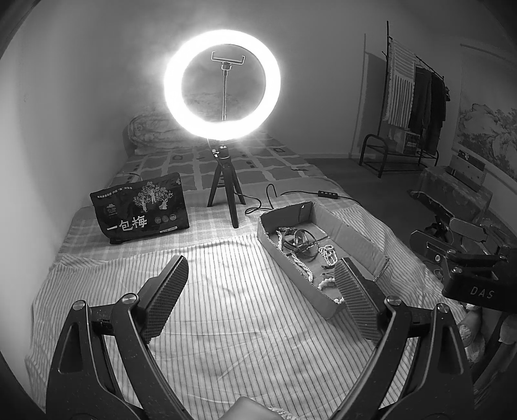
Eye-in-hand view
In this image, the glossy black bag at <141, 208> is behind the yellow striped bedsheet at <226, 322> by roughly 5.2 inches.
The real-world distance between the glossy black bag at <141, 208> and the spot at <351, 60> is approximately 89.4 inches.
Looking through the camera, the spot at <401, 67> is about 50.1 inches away.
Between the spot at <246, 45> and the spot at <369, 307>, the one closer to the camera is the spot at <369, 307>.
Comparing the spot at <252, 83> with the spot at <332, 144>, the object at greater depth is the spot at <332, 144>.
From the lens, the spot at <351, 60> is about 60.0 inches away.
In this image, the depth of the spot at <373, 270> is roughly 14.0 inches.
